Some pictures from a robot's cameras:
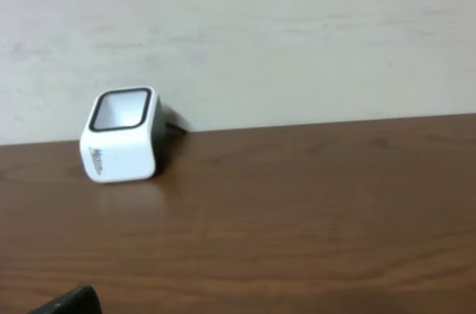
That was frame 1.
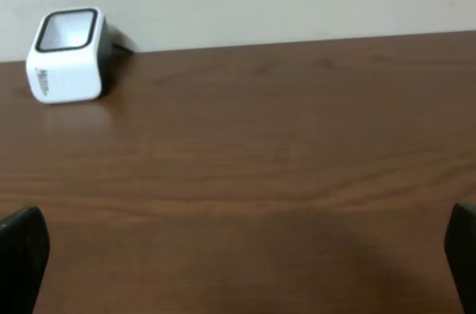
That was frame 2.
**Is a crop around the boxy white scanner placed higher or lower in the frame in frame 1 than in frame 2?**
lower

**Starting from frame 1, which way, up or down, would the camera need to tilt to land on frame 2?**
down

